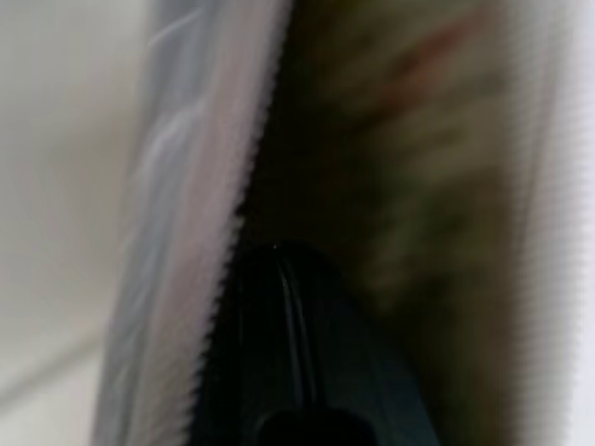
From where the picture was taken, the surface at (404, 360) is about 6.6 cm away.
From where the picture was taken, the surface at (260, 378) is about 6.3 cm away.
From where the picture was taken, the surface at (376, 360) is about 6.7 cm away.
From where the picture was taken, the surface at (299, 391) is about 6.2 cm away.
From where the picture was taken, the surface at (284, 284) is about 7.5 cm away.
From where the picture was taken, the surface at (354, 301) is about 7.5 cm away.
